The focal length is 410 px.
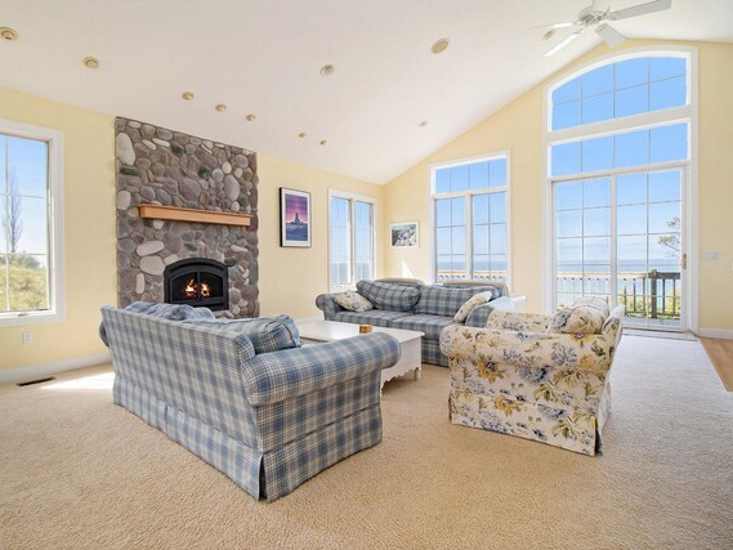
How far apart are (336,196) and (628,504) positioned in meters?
6.03

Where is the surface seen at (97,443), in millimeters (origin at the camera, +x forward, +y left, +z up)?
(2431, 1628, -1019)

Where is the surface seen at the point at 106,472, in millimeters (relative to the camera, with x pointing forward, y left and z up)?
(2114, 1367, -1035)

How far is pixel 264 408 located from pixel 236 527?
1.55 ft

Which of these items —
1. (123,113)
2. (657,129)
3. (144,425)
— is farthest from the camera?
(657,129)

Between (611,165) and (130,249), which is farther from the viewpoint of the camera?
(611,165)

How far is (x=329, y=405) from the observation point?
2.11 metres

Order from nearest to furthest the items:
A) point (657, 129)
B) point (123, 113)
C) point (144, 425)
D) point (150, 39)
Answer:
1. point (144, 425)
2. point (150, 39)
3. point (123, 113)
4. point (657, 129)

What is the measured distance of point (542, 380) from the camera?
2378 mm

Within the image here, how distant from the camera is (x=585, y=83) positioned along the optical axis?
6.22m

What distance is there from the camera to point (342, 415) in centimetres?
220

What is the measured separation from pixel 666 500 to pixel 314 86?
4775 millimetres

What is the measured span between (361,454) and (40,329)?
3511mm

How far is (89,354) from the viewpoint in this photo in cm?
420

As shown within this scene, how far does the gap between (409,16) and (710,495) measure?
440cm

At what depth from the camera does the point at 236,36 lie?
3.78 m

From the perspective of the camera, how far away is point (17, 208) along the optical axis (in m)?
3.80

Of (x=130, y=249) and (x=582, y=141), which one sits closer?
(x=130, y=249)

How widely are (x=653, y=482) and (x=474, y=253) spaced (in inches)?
215

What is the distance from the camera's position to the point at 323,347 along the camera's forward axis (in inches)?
80.9

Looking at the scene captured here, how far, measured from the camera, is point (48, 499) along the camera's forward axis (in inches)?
73.8

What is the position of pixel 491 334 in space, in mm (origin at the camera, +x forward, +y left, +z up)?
(2449, -738, -351)

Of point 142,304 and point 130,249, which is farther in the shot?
point 130,249
